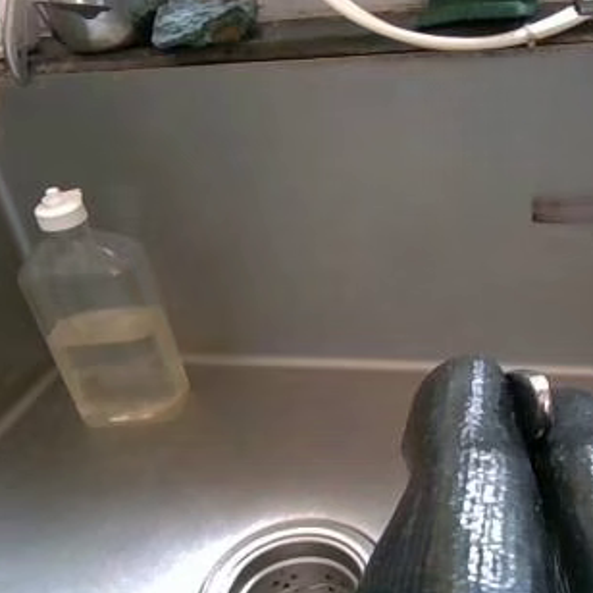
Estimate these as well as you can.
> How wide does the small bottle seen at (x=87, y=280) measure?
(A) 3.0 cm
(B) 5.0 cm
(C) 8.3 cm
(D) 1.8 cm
C
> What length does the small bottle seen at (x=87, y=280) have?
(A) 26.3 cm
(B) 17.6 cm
B
